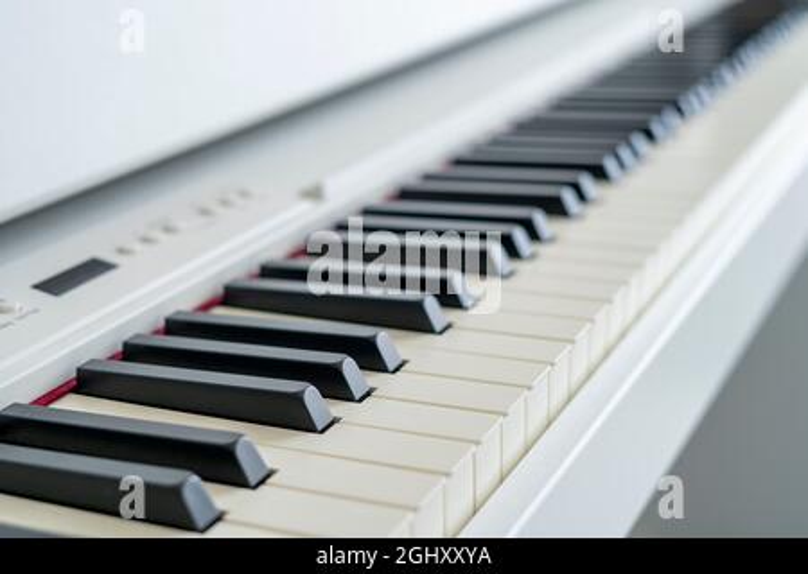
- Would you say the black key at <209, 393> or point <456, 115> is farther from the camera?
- point <456, 115>
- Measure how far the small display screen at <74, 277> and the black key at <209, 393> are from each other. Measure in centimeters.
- 9.9 centimetres
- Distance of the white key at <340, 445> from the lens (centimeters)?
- 60.6 centimetres
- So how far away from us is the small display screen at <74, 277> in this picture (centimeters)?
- 70.2 centimetres
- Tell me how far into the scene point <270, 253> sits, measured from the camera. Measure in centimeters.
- 77.2 centimetres
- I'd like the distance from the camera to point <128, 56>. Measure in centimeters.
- 74.0 centimetres
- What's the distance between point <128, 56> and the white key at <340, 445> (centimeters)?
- 21.0 centimetres
